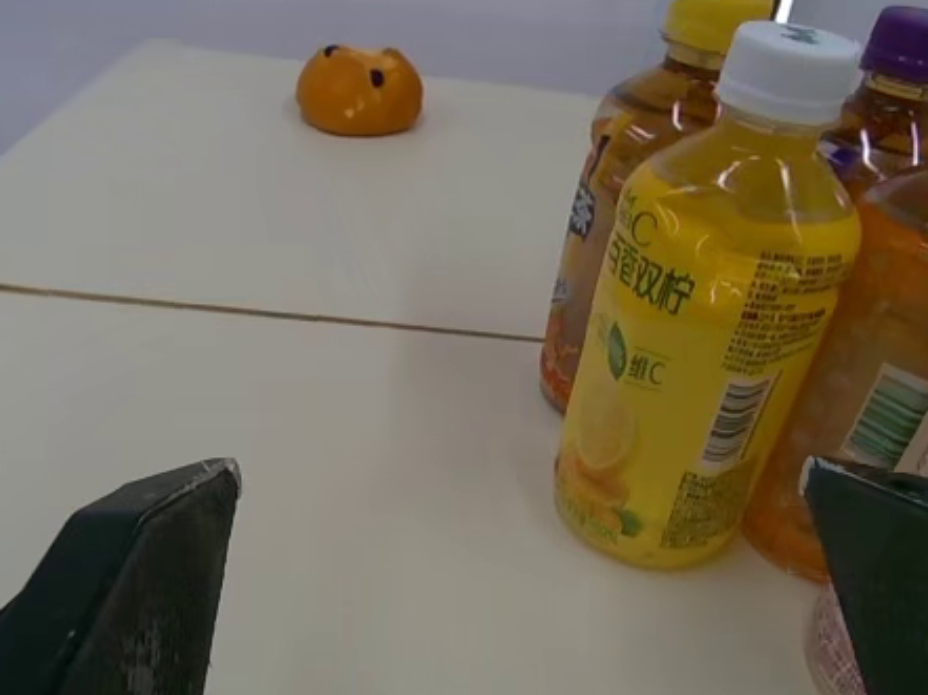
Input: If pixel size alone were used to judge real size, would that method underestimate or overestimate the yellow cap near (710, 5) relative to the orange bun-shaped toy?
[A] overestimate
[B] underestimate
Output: [A]
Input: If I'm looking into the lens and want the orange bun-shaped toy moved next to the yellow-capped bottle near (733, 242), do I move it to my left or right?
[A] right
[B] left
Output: [B]
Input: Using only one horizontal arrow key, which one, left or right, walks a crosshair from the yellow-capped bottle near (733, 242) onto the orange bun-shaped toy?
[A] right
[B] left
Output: [B]
